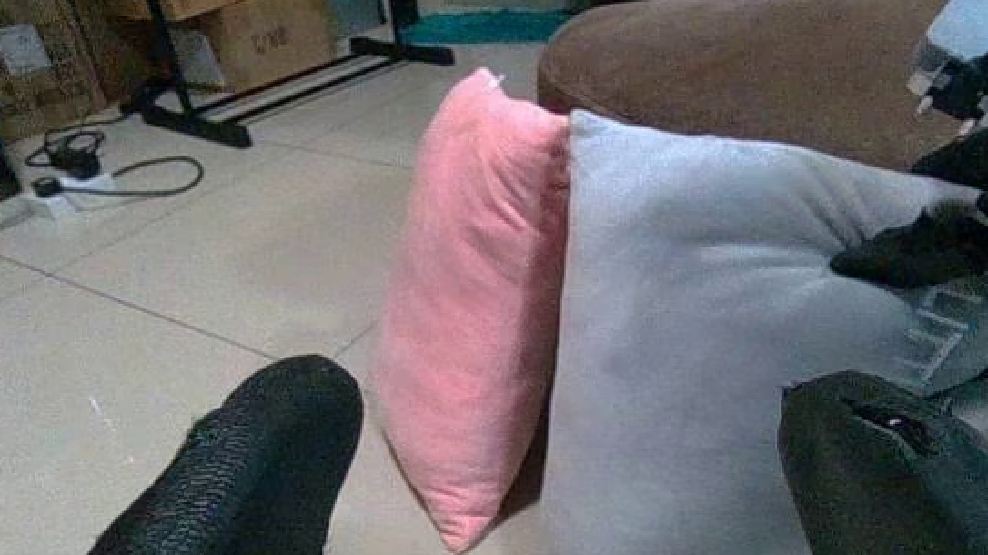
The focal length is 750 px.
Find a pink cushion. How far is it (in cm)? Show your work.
Pixel: (470, 313)
Endpoints: (436, 525), (507, 100)
Span in pixels = sqrt((507 - 436)^2 + (525 - 100)^2) = 431 px
True span ≈ 39.0 cm
Depth = focal length * true span / span in pixels = 750 * 39.0 / 431 = 67.9 cm
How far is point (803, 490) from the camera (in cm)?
9.9
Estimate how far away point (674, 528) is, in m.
0.438
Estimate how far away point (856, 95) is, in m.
0.453
